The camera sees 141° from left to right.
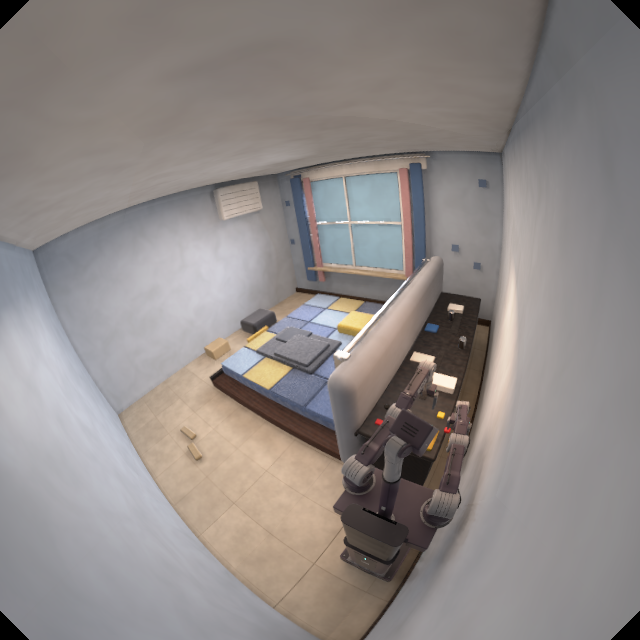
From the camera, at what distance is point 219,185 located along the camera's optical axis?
144.24 inches

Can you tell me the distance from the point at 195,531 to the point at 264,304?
161.99 inches

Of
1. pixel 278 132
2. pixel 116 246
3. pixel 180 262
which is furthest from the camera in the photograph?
pixel 180 262

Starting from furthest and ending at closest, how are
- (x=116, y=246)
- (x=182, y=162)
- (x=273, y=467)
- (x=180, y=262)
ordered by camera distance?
(x=180, y=262)
(x=116, y=246)
(x=273, y=467)
(x=182, y=162)

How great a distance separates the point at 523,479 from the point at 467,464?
1.303 metres

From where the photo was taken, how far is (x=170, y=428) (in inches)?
105.23

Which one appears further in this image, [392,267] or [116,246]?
[392,267]

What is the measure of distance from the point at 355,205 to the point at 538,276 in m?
3.621

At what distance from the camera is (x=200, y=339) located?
400.9 centimetres

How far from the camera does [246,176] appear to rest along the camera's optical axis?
12.531ft

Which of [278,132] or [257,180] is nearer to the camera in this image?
[278,132]

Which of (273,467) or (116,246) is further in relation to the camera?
(116,246)

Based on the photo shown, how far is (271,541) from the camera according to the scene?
1.513 meters

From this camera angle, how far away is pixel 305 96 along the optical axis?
0.782 metres

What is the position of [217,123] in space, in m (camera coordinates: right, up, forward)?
(-0.468, 0.896, 0.887)

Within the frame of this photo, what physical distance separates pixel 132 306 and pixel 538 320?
159.01 inches

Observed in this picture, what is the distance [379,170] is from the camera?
3284 mm

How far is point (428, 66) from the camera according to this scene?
498mm

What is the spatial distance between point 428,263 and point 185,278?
3.437 m

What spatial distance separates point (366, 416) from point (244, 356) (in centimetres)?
207.6

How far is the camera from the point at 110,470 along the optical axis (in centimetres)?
105.1

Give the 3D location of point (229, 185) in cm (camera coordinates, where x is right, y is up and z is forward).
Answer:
(-152.7, 227.0, 381.4)

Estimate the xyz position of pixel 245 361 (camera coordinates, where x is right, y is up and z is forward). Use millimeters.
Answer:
(-950, -529, 3202)
